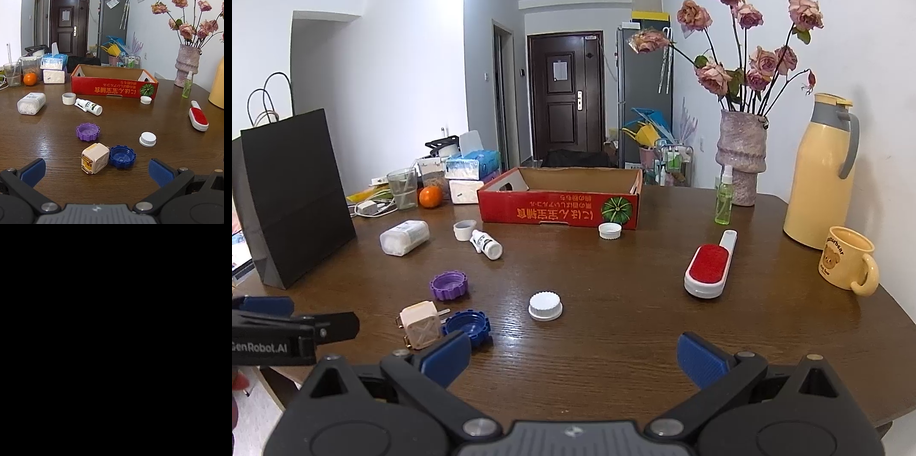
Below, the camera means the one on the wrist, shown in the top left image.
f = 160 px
Determine whether the white ribbed lid at (148,139) is narrower than 7cm.
Answer:
yes
Which has more distance from the camera: the cream plug adapter at (95,159) or the white ribbed lid at (148,139)?
Answer:
white ribbed lid
Give me the depth of the purple cap at (87,132). I need it in centimeters. Leave out the unit.
Answer:
38.1
So how far away from us is the white spray bottle at (90,106) in this picture (centimeters)? Leave out the unit.
Answer:
46.7
Estimate the camera's range to the dark blue cap at (123,156). I need it in centimeters. Leave out the unit.
Answer:
32.2
